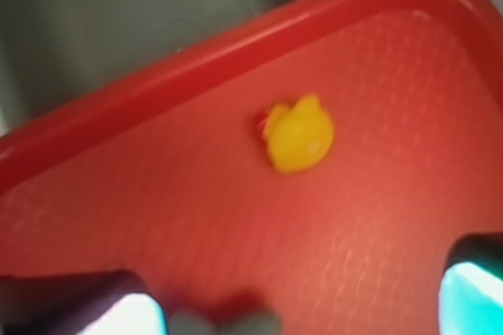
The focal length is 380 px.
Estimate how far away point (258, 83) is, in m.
0.17
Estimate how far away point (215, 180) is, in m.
0.17
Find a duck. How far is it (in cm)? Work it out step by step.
Location: (296, 135)
Edge pixels: (265, 145), (332, 123)
Size in the image = sqrt((332 - 265)**2 + (145 - 123)**2) = 71 px
True size ~ 3.0 cm
Depth = focal length * true size / size in the image = 380 * 3.0 / 71 = 16.1 cm
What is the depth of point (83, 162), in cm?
16.0
